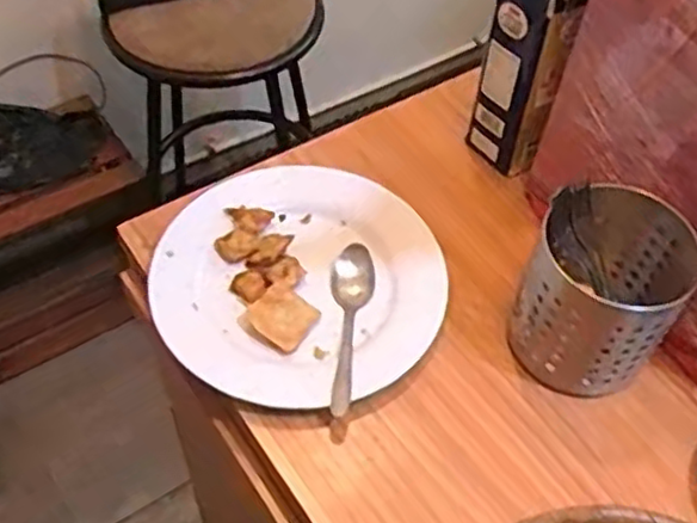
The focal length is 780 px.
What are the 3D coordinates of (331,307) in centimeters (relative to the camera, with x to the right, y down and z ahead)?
(-1.5, 4.0, 67.9)

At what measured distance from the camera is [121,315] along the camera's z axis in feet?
6.246

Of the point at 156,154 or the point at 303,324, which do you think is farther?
the point at 156,154

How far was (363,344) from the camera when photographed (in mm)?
657

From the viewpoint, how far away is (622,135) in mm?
623

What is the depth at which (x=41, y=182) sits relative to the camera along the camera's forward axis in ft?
5.311

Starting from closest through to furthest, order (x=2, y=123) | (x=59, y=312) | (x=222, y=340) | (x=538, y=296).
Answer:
(x=538, y=296), (x=222, y=340), (x=2, y=123), (x=59, y=312)

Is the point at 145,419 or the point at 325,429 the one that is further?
the point at 145,419

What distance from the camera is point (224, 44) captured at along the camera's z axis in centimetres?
142.6

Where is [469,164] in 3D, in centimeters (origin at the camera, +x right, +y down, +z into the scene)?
(12.5, -10.0, 80.0)

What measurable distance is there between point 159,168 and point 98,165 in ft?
0.621

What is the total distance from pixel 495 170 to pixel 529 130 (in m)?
0.062

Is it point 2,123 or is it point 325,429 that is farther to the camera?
point 2,123

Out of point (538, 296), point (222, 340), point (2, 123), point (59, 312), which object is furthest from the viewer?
point (59, 312)

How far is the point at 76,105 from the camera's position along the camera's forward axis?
1.795 m

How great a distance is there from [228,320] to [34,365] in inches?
54.84

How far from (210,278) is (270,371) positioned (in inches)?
4.13

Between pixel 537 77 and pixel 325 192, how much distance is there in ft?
0.733

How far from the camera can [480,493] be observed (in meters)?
0.613

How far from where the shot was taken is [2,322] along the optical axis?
6.230 feet

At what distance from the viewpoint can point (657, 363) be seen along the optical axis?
648mm

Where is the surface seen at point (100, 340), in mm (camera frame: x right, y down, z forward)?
(-593, 190, 1868)

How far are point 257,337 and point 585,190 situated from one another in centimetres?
29.5
